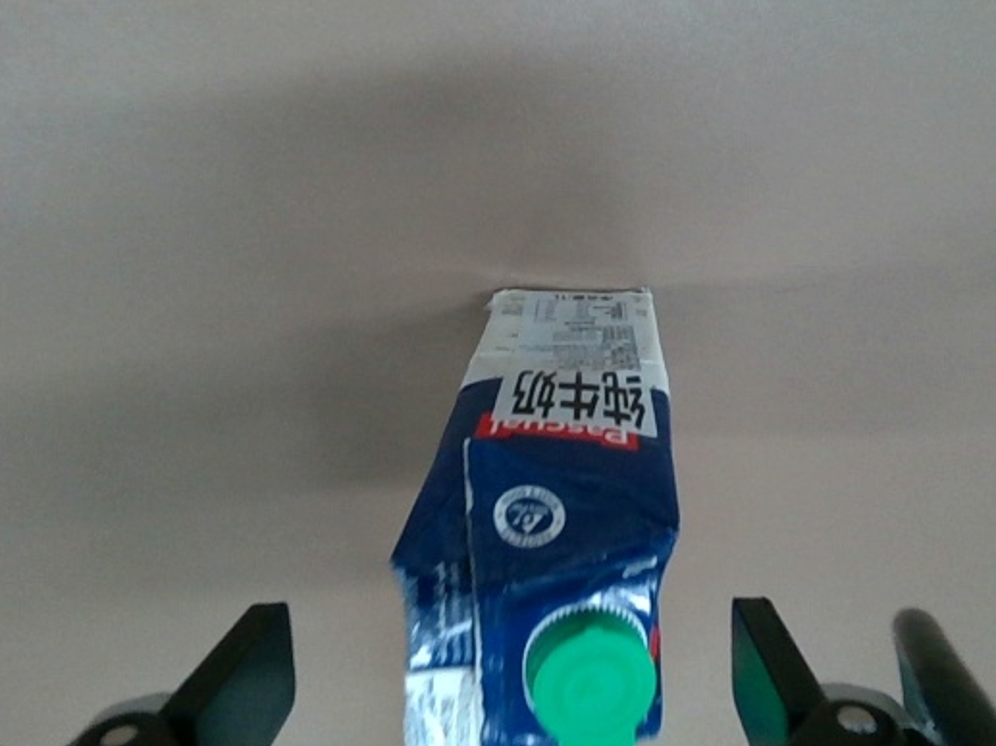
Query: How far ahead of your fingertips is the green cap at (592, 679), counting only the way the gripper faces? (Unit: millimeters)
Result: 8 millimeters
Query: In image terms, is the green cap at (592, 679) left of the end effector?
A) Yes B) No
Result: B
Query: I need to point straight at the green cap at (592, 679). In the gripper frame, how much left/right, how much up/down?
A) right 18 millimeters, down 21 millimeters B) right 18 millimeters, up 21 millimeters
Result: A
